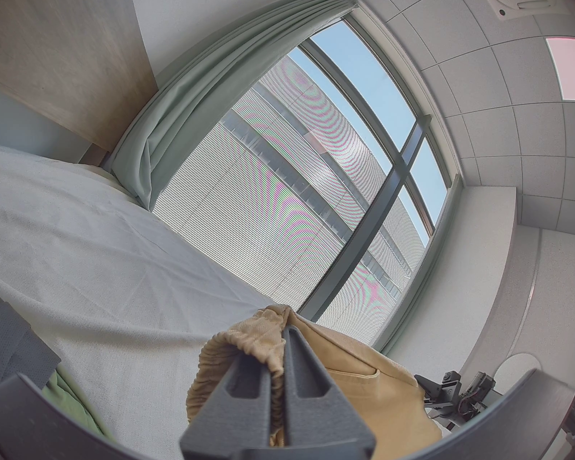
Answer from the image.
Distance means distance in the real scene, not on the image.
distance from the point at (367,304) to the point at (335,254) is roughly 0.61 m
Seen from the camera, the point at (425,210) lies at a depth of 1.92 m.
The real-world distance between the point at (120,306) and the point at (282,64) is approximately 1.53 m.
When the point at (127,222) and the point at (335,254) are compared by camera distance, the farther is the point at (335,254).
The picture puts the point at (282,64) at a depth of 1.03 m.
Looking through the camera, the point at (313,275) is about 1.41 m away.
